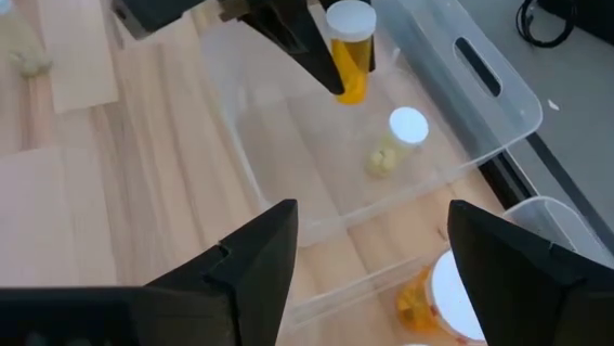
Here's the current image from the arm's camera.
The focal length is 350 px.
Query: After a quarter turn to the right, which edge would the cap at x=407, y=122 be closer to, the top or bottom?
Result: Bottom.
Query: Once the picture is rotated 180 degrees, which would have the smaller top-origin y pixel value, the cap at x=407, y=122 or the small bottle at x=352, y=18?
Result: The cap.
